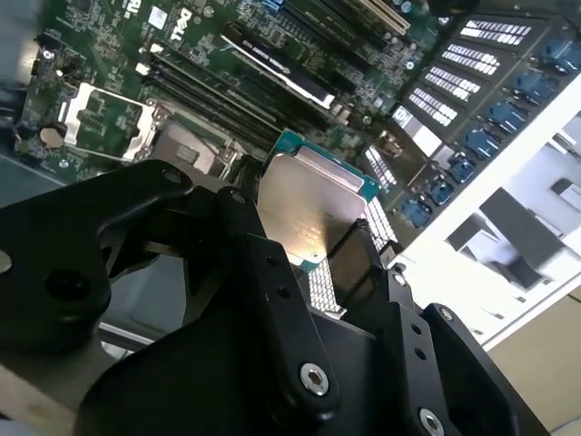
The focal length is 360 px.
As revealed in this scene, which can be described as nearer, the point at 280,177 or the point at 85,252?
the point at 85,252

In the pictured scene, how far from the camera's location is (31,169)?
35.1 centimetres

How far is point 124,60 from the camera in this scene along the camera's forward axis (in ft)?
1.01

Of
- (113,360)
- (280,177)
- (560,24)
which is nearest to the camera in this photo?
(113,360)

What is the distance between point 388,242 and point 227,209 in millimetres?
182

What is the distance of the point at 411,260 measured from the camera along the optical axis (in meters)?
0.24

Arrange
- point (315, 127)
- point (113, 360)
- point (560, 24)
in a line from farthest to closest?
point (315, 127), point (560, 24), point (113, 360)

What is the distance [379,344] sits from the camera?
0.09 m

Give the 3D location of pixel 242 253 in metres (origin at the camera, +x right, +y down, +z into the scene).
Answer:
(-0.011, 0.009, 0.086)

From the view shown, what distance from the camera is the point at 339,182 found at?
0.14 m

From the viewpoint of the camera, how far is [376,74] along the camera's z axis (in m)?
0.32

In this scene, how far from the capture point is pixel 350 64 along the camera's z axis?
0.31 m

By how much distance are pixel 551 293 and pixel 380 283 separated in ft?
1.71

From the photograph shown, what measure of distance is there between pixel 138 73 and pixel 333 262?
0.867ft

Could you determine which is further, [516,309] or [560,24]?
[516,309]

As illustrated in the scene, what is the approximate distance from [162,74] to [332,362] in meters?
0.30

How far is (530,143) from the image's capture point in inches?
7.67

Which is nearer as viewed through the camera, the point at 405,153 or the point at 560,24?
the point at 560,24

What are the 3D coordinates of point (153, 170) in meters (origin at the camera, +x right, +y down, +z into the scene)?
(-0.040, -0.014, 0.104)

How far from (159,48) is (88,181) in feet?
0.79

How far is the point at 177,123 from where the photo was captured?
0.33 metres

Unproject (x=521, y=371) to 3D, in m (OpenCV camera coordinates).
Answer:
(1.315, 0.871, 2.014)

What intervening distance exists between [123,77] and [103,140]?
0.216ft
